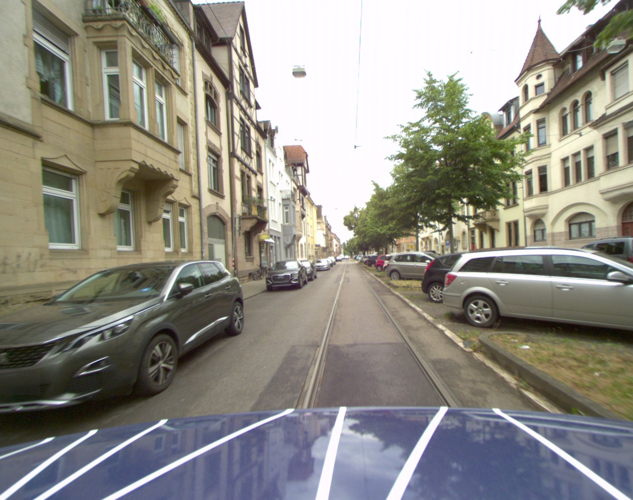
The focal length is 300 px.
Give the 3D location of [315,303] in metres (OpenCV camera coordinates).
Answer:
(0.00, 1.93, 10.69)

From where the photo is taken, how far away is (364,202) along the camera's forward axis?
43.9 metres

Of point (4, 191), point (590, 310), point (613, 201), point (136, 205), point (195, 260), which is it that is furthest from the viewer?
point (613, 201)

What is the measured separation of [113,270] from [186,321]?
6287mm

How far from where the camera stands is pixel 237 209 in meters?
18.7

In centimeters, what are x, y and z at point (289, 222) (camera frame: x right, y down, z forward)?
(-290, -307, 3438)

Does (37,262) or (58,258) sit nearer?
(37,262)

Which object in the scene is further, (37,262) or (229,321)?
(37,262)

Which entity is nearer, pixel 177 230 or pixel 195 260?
pixel 177 230

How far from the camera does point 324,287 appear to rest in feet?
52.9

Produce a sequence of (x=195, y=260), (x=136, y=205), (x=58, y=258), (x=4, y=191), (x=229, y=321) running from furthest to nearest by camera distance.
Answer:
(x=195, y=260), (x=136, y=205), (x=58, y=258), (x=4, y=191), (x=229, y=321)

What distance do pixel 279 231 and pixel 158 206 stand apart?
19.1 meters

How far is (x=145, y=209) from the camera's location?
10.8 m

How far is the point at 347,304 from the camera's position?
1014 centimetres

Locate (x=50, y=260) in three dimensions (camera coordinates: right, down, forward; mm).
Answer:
(-6126, 274, 7565)

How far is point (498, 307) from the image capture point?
503cm

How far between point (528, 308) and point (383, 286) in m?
10.1

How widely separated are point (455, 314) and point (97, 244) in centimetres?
946

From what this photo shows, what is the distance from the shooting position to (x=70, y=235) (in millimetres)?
8405

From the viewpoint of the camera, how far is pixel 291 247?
36.8 metres

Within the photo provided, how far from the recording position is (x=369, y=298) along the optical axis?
11.1m

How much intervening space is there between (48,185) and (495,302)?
35.4 feet

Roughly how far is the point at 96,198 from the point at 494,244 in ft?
108
